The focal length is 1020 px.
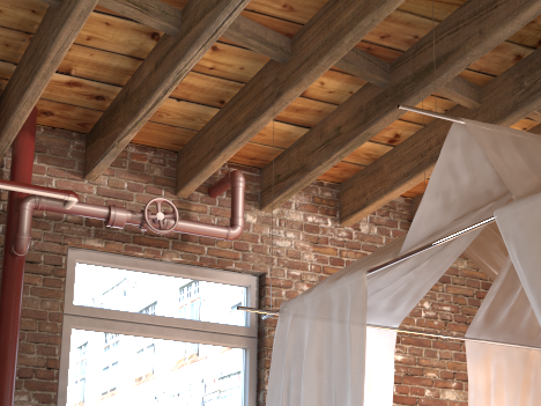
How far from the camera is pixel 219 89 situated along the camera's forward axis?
563cm

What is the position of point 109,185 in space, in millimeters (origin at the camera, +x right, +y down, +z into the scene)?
(-966, -102, 6087)

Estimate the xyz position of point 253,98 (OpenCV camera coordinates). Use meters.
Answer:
(-0.09, -0.55, 5.45)

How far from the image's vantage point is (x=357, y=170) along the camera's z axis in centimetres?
666

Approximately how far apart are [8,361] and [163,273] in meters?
1.25

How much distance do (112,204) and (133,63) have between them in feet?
3.43

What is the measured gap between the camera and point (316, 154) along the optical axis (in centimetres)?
598

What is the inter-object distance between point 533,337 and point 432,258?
0.96 metres

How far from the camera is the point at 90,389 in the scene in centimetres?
575

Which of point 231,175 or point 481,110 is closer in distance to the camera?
point 481,110

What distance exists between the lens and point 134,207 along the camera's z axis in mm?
6125

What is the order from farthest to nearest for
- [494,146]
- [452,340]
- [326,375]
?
[452,340], [326,375], [494,146]

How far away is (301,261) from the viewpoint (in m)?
6.56

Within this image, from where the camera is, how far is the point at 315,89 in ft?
18.6

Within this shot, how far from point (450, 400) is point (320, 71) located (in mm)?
2850

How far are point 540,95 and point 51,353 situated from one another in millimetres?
2930

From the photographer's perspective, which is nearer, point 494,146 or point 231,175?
point 494,146

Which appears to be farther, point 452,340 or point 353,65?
point 452,340

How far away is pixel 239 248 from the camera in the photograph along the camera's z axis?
638 cm

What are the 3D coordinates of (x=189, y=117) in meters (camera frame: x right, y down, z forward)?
(-0.48, -0.49, 5.93)

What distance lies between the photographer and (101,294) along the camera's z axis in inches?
234

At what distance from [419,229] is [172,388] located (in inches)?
90.3

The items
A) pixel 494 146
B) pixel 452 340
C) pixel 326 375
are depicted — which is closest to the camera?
pixel 494 146
